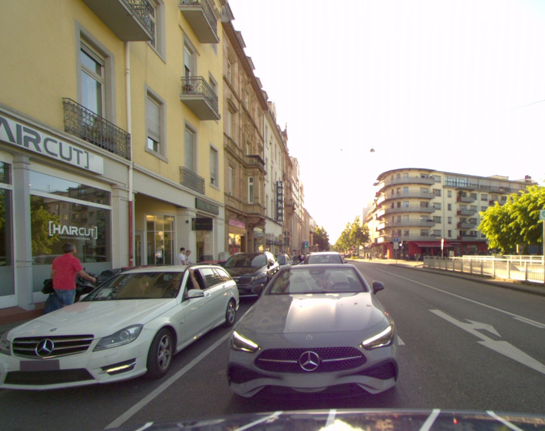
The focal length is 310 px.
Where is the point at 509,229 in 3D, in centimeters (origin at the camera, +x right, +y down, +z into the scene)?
(2376, 119, 2679)

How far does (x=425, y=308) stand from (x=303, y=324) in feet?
20.8

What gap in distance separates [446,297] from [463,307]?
2039 mm

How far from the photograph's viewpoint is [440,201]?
58.7m

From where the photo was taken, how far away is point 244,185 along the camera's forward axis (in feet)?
82.3

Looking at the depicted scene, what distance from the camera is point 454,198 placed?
2355 inches

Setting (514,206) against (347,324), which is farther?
(514,206)

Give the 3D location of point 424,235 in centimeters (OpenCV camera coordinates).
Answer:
(2992, 361, 5547)

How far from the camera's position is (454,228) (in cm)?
5906

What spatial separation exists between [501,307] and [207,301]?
8.14 meters

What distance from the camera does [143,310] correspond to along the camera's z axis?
15.6 ft

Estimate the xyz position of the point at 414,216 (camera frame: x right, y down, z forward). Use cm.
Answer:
(2824, -11, 5708)

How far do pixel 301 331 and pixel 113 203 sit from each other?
9.48 metres

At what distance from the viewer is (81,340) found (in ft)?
12.5

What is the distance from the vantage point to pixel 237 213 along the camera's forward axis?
22.2 m

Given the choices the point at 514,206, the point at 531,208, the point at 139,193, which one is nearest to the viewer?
the point at 139,193

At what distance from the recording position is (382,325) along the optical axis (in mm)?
3398

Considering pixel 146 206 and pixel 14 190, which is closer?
pixel 14 190

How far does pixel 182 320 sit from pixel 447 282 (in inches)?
583

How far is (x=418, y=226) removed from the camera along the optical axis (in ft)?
186

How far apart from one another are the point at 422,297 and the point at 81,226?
12679mm

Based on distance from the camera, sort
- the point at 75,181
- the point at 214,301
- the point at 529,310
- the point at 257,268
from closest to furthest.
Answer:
the point at 214,301, the point at 529,310, the point at 75,181, the point at 257,268

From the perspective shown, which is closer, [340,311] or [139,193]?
[340,311]
